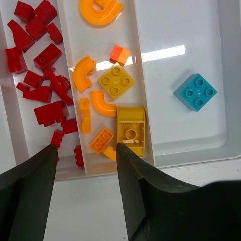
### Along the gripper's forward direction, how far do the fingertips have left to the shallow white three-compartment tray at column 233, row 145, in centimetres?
4.6 centimetres

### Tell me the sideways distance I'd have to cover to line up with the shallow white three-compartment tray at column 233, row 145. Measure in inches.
right 6.8 inches

